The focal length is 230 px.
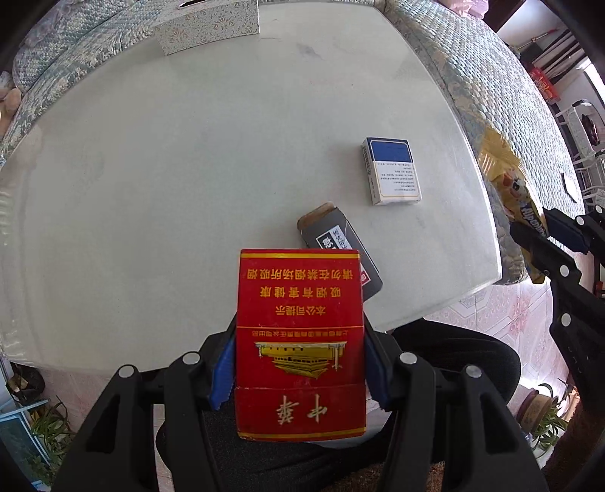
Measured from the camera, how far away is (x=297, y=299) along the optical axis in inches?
3.77

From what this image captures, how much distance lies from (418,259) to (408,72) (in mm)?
334

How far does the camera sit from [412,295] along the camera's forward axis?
0.267 m

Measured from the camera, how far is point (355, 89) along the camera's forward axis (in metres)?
0.274

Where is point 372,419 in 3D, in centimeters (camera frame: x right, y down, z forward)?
(18.1, 41.1, 45.4)

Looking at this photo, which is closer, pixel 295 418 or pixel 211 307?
pixel 295 418

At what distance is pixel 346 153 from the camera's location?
0.268m

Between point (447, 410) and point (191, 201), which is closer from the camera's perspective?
point (447, 410)

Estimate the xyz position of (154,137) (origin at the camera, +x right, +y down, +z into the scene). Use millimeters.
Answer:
(-209, -169, 254)

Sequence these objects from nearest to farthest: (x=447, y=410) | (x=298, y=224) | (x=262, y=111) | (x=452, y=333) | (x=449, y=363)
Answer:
(x=447, y=410)
(x=298, y=224)
(x=262, y=111)
(x=449, y=363)
(x=452, y=333)

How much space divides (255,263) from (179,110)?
12.15 inches

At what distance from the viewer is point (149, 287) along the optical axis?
0.246m

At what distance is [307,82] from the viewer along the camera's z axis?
0.270 meters

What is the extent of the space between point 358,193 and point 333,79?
191 mm

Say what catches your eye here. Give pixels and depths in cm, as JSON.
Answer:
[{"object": "pale bench", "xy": [188, 151], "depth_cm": 25.6}, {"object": "red cigarette pack", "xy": [300, 340], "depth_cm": 9.0}, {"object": "blue-and-white box", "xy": [393, 170], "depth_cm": 24.9}]

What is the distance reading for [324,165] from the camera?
266mm

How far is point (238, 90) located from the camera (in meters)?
0.264

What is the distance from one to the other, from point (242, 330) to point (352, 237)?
17.3 centimetres
